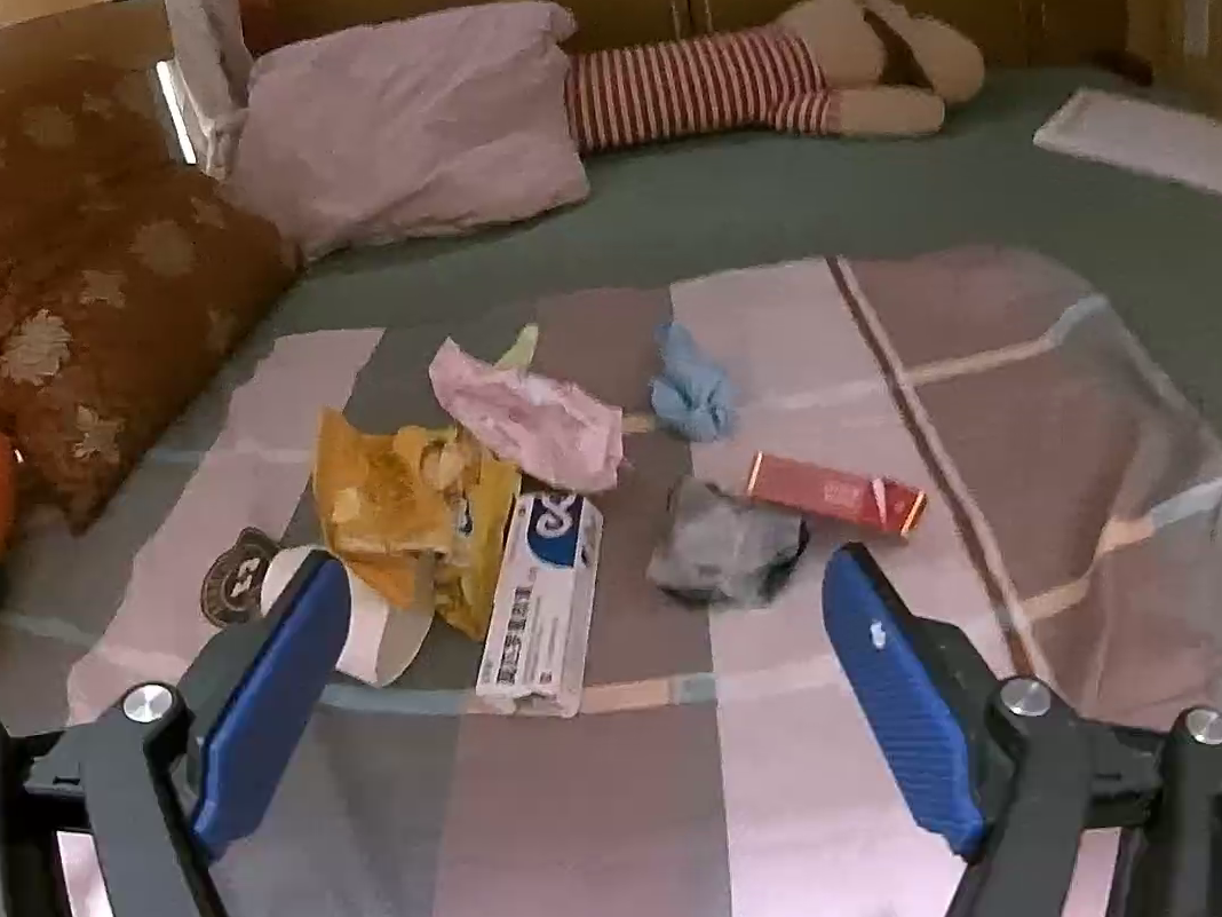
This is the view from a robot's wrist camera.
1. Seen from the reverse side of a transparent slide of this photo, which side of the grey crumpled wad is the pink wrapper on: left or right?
right
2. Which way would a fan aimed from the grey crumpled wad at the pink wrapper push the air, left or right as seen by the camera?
left
